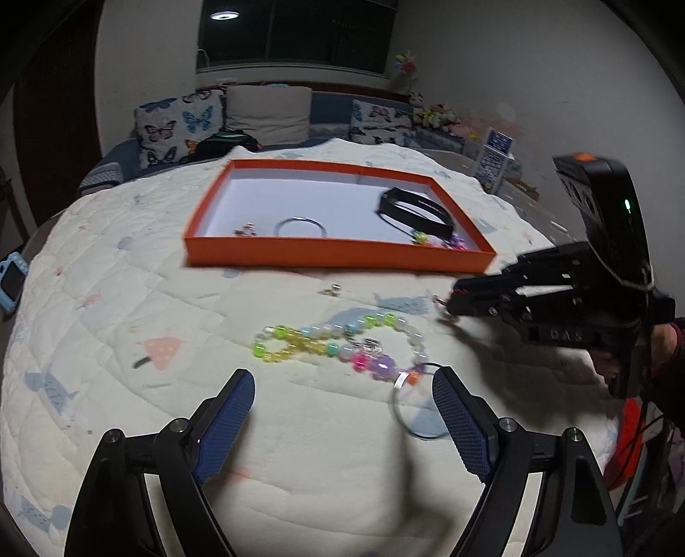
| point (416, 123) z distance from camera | 1.96m |
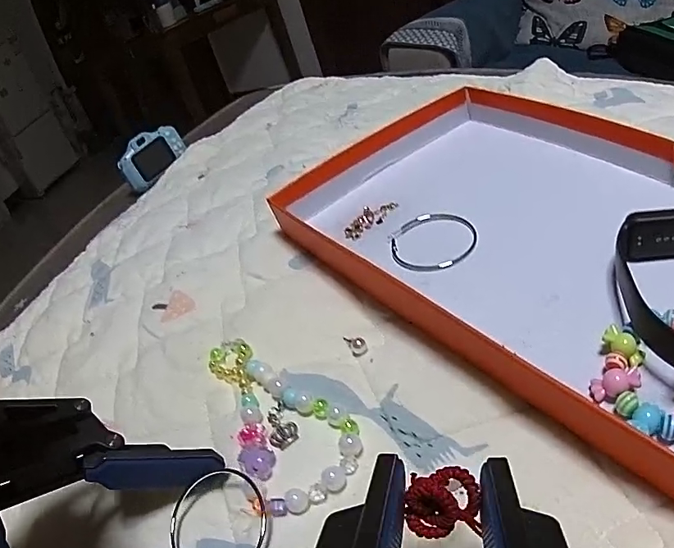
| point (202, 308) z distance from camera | 0.31m |
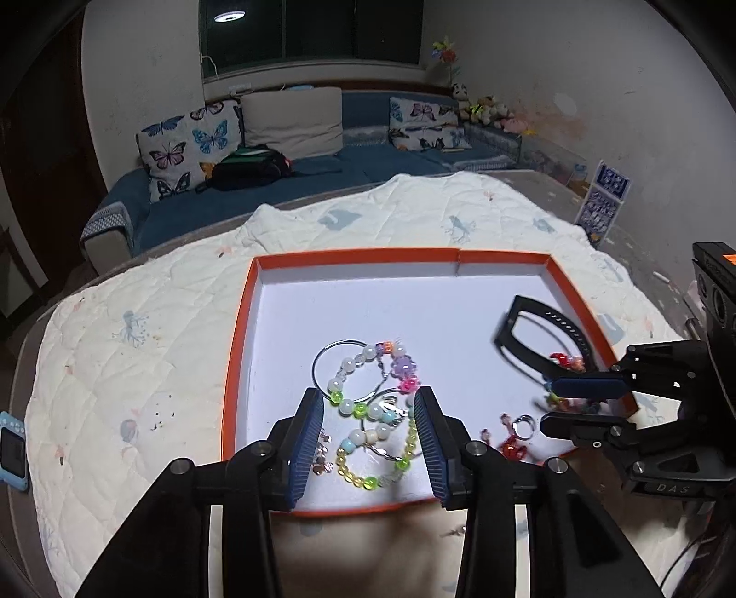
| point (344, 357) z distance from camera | 0.20m |
